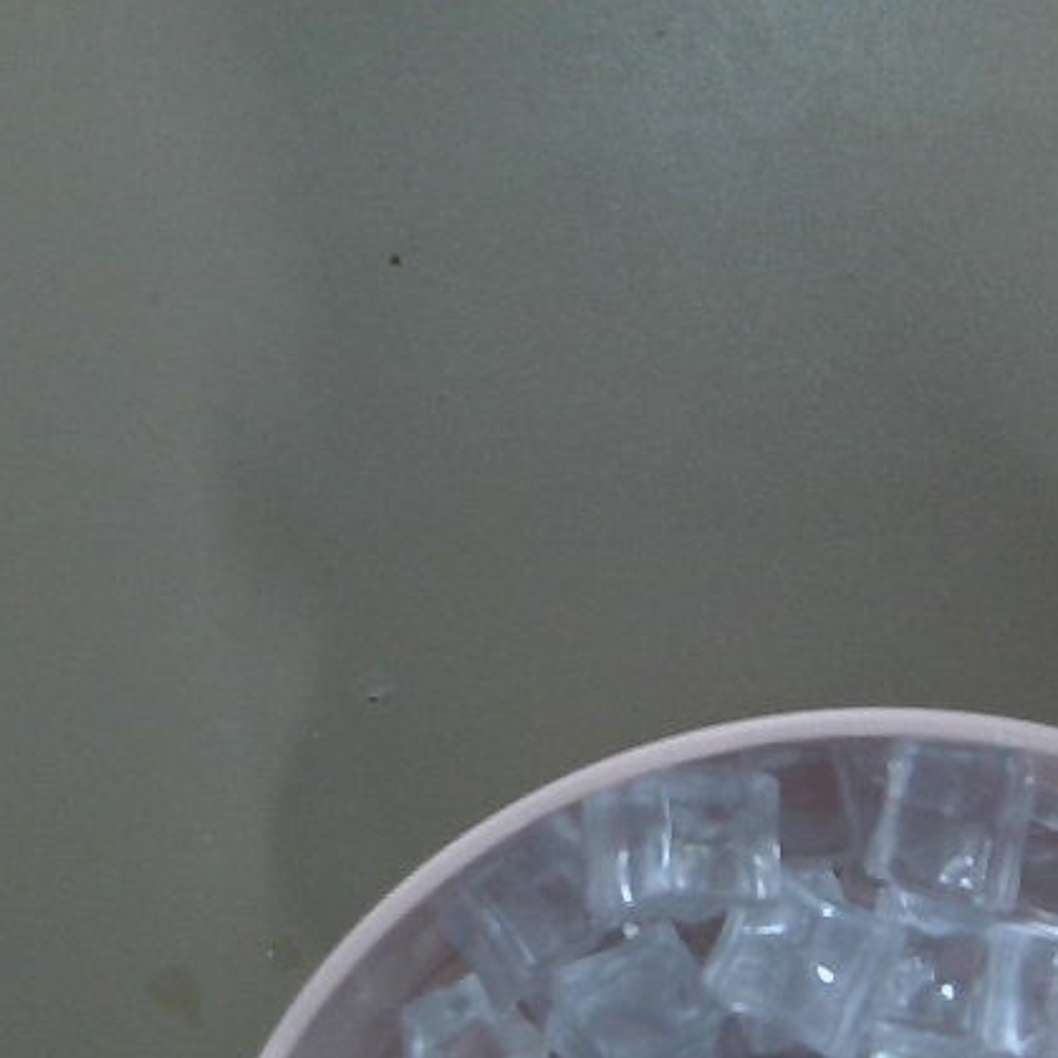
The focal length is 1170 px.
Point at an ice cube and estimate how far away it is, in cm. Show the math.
Pixel: (680, 847)
Edge pixels: (583, 850), (775, 839)
Apparent size = √((775 − 583)² + (850 − 839)²) = 192 px
Physical size ≈ 2.9 cm
Distance = focal length × physical size / apparent size = 1170 × 2.9 / 192 = 17.7 cm
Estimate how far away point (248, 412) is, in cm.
25.9
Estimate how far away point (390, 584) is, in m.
0.259
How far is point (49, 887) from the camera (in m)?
0.267
